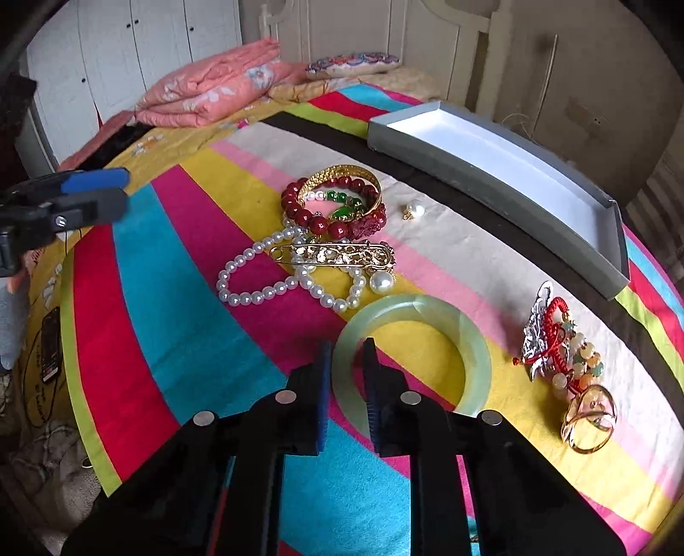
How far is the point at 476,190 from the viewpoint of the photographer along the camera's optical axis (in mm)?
191

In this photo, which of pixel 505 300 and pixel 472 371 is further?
pixel 505 300

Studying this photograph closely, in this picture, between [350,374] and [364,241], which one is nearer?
[350,374]

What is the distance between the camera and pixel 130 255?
17.9cm

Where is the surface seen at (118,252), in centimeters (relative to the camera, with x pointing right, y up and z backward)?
(-21.8, 2.9, -18.3)

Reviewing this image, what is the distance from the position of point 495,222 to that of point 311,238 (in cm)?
15.1

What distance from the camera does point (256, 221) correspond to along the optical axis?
19.2 cm

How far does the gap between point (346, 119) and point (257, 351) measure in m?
0.32

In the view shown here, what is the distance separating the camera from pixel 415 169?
0.753 feet

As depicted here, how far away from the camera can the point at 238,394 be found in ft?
0.40

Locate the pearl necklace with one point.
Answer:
(274, 282)

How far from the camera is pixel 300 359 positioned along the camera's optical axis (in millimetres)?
132

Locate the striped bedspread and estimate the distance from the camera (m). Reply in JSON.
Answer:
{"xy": [180, 300], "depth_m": 0.154}

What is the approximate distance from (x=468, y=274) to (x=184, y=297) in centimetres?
19.0

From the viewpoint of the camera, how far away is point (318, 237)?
0.17 m

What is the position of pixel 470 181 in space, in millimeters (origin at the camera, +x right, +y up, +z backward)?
(105, 84, -190)

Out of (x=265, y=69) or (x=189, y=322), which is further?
(x=265, y=69)

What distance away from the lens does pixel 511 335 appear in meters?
0.14

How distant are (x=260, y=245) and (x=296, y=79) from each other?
3.809 ft
